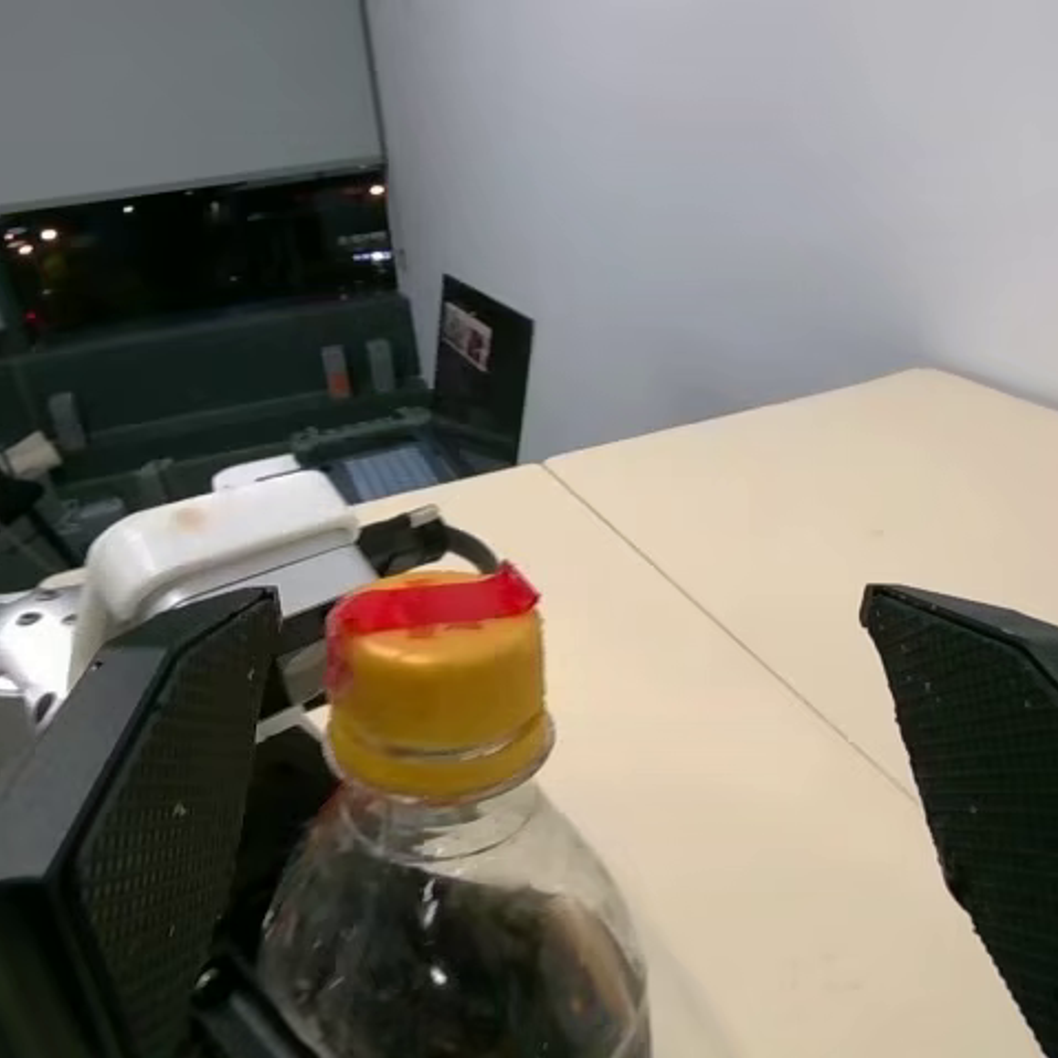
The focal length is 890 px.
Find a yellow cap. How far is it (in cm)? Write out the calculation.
Position in the image: (438, 705)
Opposite edges: (331, 716), (542, 681)
Apparent size = sqrt((542 - 331)**2 + (716 - 681)**2) = 214 px
True size ~ 2.7 cm
Depth = focal length * true size / apparent size = 890 * 2.7 / 214 = 11.2 cm
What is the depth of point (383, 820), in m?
0.116
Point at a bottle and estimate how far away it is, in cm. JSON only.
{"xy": [447, 922], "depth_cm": 11.5}
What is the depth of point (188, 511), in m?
0.182
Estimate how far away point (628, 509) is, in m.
0.635
